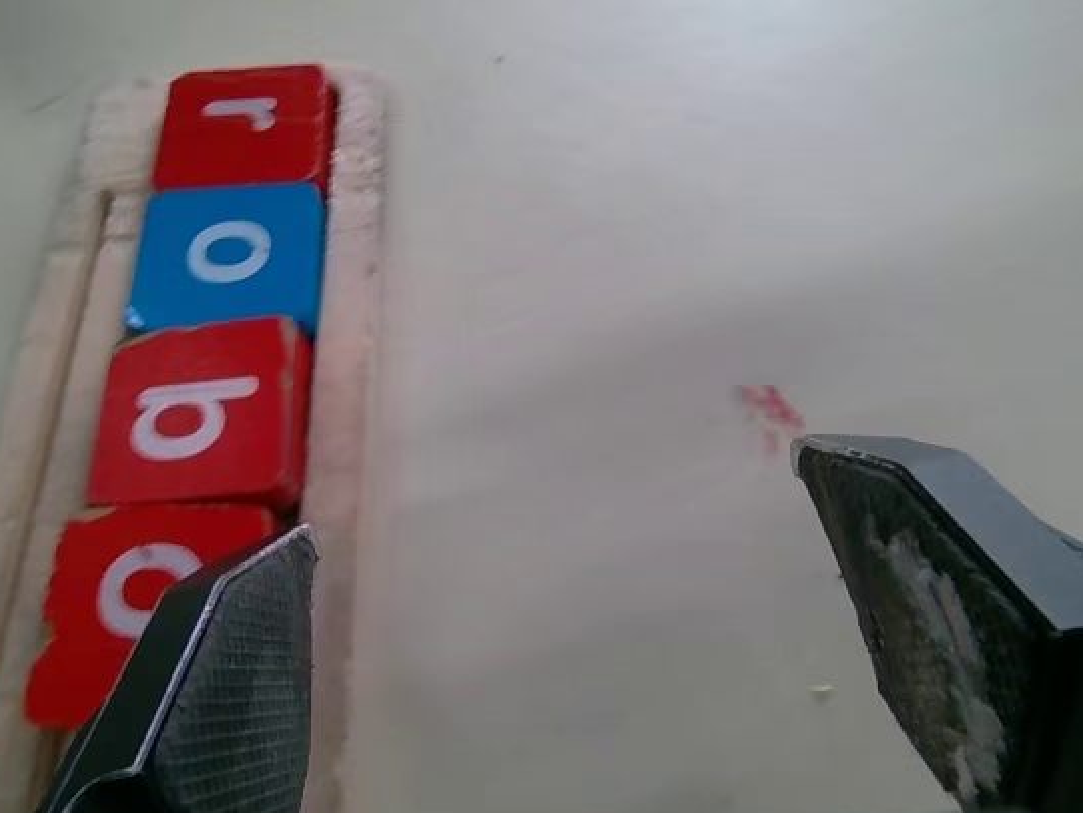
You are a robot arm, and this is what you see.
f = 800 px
how wide would u say the red block at (x=201, y=402) is
[A] 0.5 cm [B] 1.7 cm [C] 0.9 cm [D] 3.0 cm

D

Can the hand, opened 2 cm, get around the blue block at (x=229, y=251)?
[A] Yes [B] No

B

i need the depth for the red block at (x=201, y=402)
[A] 23.4 cm [B] 46.2 cm [C] 11.9 cm [D] 6.0 cm

C

